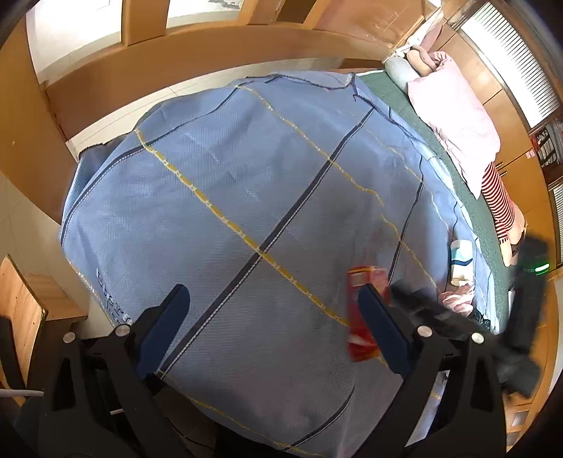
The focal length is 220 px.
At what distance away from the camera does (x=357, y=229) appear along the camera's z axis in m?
0.244

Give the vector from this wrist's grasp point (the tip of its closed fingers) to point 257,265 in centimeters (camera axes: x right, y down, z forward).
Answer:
(-1.3, -0.1, 5.7)

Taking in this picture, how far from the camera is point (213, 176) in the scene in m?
0.199

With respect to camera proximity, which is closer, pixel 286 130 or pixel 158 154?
pixel 158 154

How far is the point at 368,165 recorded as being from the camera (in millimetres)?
295

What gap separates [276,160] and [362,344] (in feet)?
0.707

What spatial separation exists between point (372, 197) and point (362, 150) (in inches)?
3.32

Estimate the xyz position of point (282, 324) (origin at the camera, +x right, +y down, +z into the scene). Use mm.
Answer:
(9, 87, 178)

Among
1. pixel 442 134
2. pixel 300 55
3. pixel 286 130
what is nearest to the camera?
pixel 286 130

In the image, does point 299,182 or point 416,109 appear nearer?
point 299,182

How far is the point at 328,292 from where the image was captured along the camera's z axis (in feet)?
0.670

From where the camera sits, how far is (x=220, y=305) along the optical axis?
16.5cm

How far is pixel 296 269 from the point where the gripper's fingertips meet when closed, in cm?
7.3

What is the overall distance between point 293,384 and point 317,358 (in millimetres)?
34

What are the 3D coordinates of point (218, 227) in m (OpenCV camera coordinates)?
(-0.047, 0.000, 0.186)

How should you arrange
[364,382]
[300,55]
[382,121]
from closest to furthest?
[364,382]
[300,55]
[382,121]

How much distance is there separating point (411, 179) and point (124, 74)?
449 mm

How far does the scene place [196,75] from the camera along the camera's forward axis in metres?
0.197

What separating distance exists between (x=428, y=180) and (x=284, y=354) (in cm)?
44.2

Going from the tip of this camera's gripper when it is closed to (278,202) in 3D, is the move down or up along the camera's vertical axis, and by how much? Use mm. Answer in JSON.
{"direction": "up", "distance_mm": 59}

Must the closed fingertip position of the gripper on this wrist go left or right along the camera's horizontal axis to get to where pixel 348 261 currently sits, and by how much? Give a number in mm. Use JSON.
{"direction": "right", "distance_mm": 83}

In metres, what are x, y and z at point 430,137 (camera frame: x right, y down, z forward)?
(0.508, -0.287, 0.513)

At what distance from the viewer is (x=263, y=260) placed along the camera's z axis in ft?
0.627

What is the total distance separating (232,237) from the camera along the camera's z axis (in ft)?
0.614

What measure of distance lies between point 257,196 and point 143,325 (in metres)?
0.161

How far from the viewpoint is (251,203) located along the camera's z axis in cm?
20.5

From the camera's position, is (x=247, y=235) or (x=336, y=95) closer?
(x=247, y=235)
